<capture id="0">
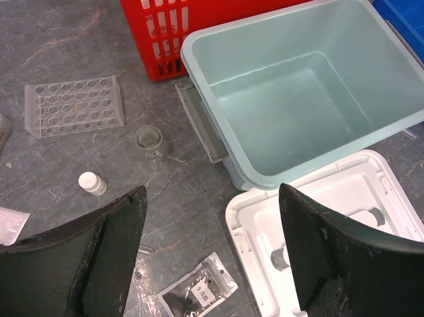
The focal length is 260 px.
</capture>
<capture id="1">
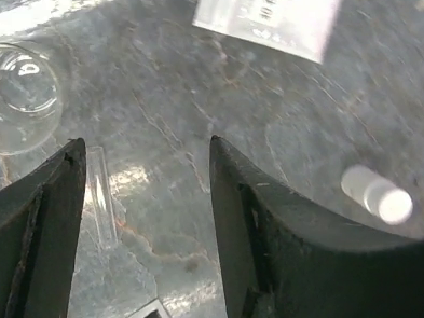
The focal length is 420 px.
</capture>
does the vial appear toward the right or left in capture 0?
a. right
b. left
b. left
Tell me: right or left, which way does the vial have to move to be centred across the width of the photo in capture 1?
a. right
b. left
b. left
